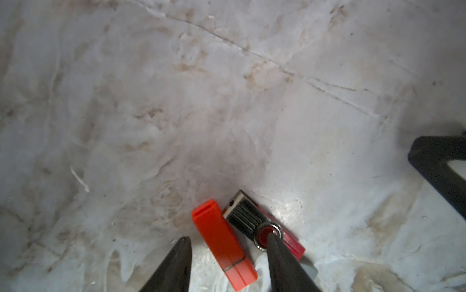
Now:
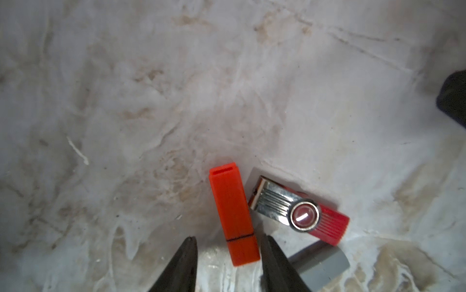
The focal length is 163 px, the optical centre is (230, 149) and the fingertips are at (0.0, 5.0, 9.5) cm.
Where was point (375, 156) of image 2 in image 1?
[350, 188]
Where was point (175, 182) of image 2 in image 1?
[170, 209]
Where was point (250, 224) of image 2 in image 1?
[240, 249]
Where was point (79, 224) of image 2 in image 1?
[76, 248]
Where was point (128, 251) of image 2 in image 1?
[123, 274]
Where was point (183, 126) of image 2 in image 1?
[179, 158]
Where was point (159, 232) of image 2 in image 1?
[153, 255]
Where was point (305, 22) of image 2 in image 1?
[288, 73]
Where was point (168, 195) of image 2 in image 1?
[163, 221]
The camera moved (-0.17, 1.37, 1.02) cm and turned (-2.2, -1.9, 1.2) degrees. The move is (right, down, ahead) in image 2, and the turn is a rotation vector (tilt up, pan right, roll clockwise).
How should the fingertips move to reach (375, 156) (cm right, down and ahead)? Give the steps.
Same point in image 1: (350, 188)
Lens distortion: small, but non-square pixels can throw off triangulation
Depth ≈ 9.3 cm
Right of the camera = (x − centre x) × depth / focal length = (375 − 230) × 9.3 / 163 = 8.3 cm
Down from the camera = (y − centre y) × depth / focal length = (156 − 149) × 9.3 / 163 = 0.4 cm
From the fingertips = (right, down, depth) − fingertips = (8.3, 0.4, 9.3) − (0.0, 5.0, 9.5) = (8.3, -4.6, -0.2) cm
Would the fingertips close on that exact spot? no
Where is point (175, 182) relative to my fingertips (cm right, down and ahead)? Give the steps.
Same point in image 1: (170, 209)
Lens distortion: small, but non-square pixels can throw off triangulation
Depth ≈ 9.3 cm
Right of the camera ≈ -3.2 cm
Down from the camera ≈ 1.7 cm
From the fingertips = (right, down, depth) − fingertips = (-3.2, 1.7, 9.3) − (0.0, 5.0, 9.5) = (-3.2, -3.3, -0.2) cm
Would the fingertips close on that exact spot? no
